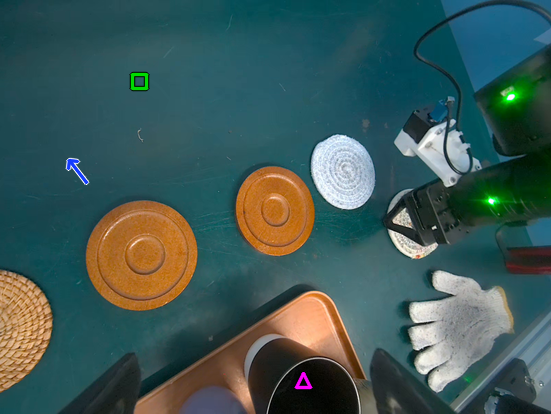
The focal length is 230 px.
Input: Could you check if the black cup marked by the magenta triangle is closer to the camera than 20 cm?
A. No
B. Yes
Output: A
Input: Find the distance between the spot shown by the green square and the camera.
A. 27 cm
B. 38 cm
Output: A
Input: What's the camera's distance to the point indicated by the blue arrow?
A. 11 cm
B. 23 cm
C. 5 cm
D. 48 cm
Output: B
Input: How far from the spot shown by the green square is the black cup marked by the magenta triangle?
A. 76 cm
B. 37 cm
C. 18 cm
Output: B
